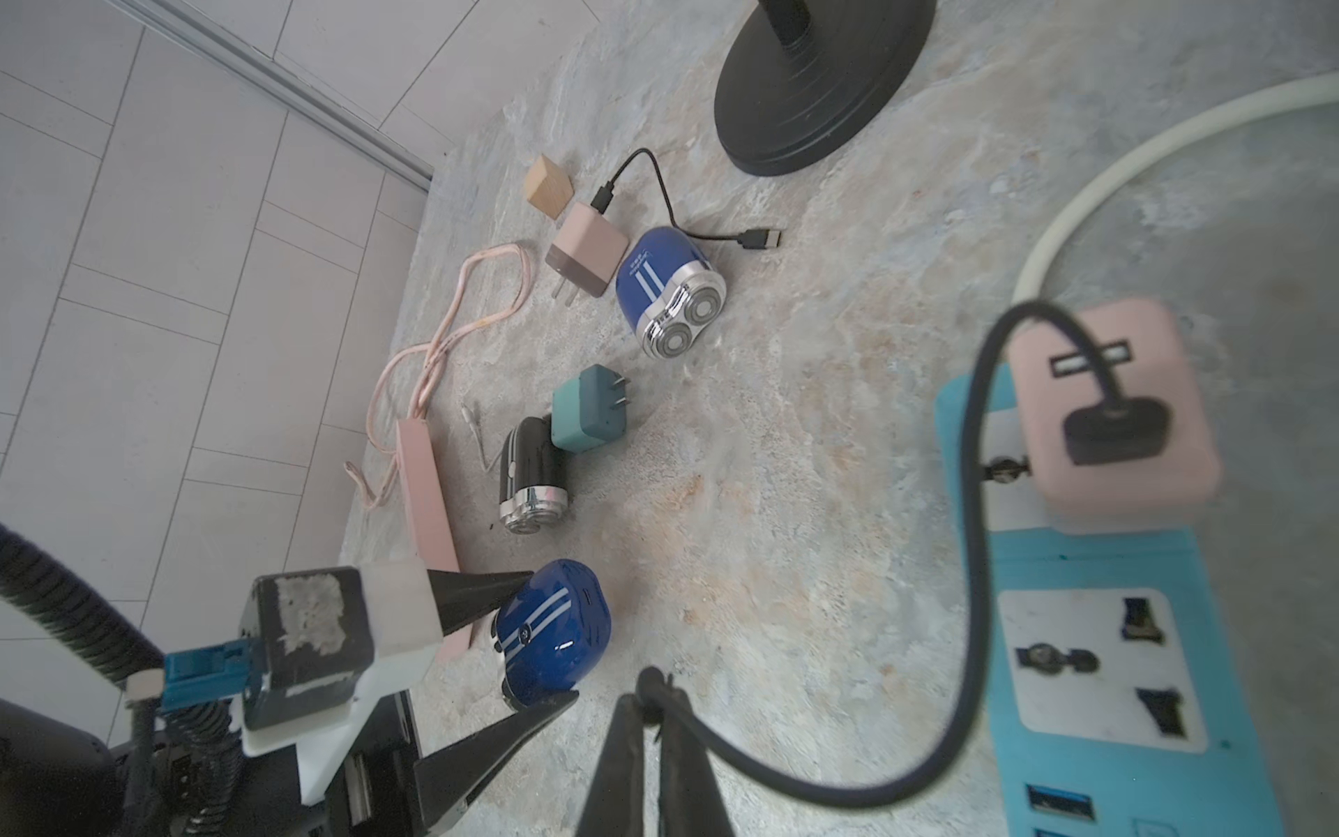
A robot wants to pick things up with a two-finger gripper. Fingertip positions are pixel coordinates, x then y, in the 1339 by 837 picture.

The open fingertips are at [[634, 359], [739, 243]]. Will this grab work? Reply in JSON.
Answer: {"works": true}

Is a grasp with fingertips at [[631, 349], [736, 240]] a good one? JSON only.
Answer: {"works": true}

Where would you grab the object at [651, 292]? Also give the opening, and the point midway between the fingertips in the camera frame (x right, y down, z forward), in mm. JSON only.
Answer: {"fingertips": [[636, 345], [725, 241]], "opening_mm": 78, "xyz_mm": [18, -82, 282]}

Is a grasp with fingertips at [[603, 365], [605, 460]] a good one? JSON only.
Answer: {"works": true}

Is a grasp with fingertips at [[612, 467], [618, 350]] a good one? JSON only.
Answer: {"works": true}

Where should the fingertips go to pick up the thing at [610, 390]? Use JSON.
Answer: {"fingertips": [[591, 478], [634, 349]]}

